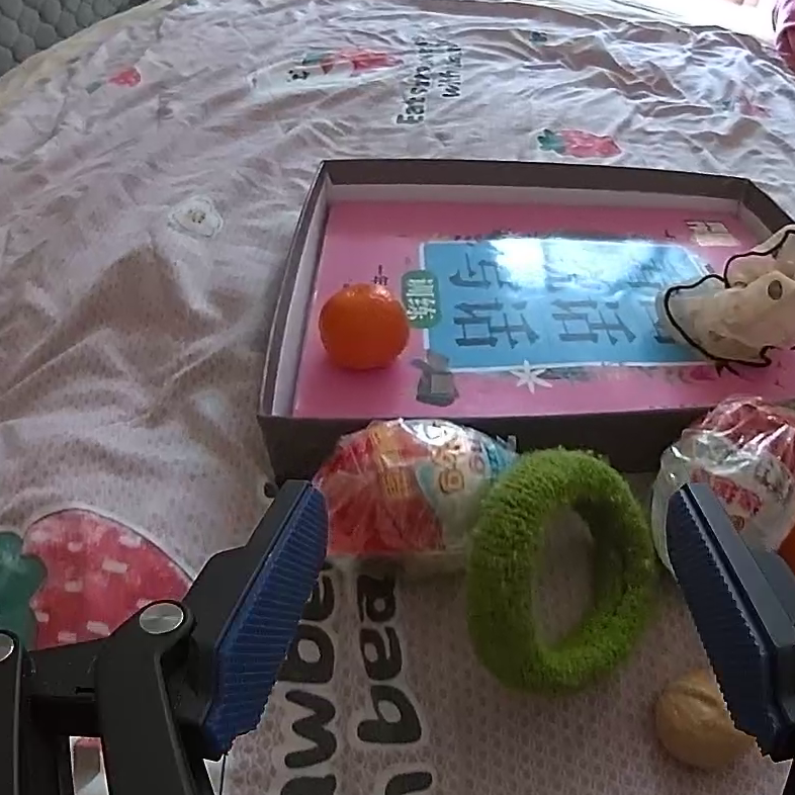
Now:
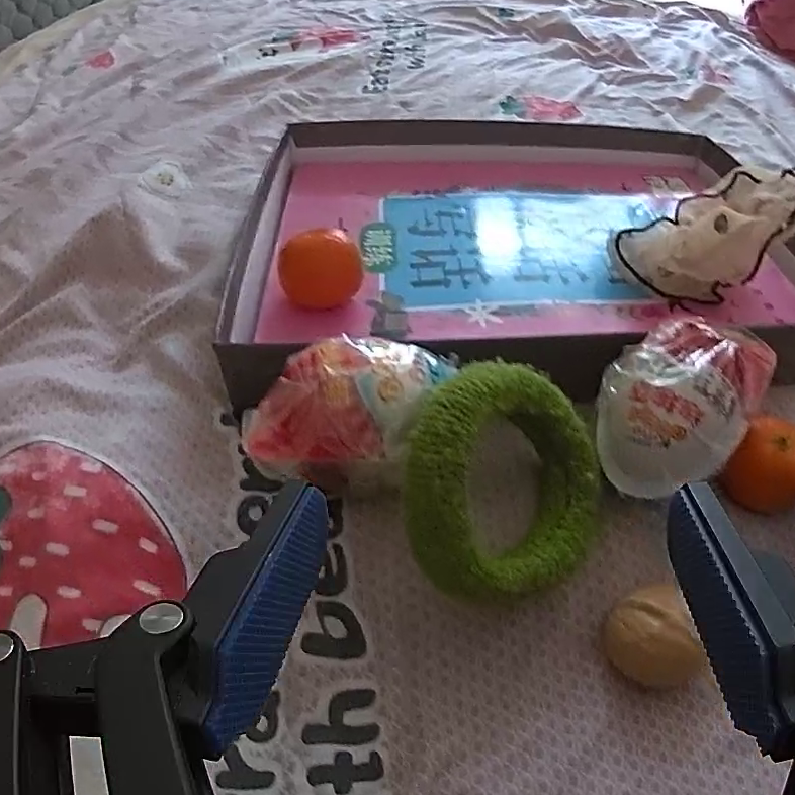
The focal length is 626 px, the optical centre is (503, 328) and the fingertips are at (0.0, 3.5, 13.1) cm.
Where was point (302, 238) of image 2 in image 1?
[345, 295]
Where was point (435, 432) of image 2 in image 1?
[501, 533]
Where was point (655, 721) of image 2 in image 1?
out of view
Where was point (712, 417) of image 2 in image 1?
[770, 505]
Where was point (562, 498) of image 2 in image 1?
[618, 584]
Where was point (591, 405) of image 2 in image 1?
[646, 485]
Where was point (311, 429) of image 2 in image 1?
[369, 521]
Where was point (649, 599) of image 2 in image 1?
[702, 686]
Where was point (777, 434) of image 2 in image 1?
out of view
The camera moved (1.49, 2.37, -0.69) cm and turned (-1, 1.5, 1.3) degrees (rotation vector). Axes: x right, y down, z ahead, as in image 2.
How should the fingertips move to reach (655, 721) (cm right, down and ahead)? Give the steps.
Match in image 1: out of view, so can't triangulate
Depth by eye ≈ 15.5 cm
Right of the camera ≈ 4.5 cm
Down from the camera ≈ 11.6 cm
From the fingertips = (right, down, depth) − fingertips = (4.5, 11.6, 15.5) − (0.0, 3.5, 13.1) = (4.5, 8.1, 2.4) cm
Between the fingers? no
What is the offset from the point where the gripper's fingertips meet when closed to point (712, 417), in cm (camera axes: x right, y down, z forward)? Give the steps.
Match in image 1: (770, 505)
Lens distortion: too large to triangulate
Depth by eye ≈ 19.4 cm
Right of the camera ≈ 6.8 cm
Down from the camera ≈ 2.9 cm
From the fingertips = (right, down, depth) − fingertips = (6.8, 2.9, 19.4) − (0.0, 3.5, 13.1) = (6.8, -0.6, 6.3) cm
Between the fingers? no
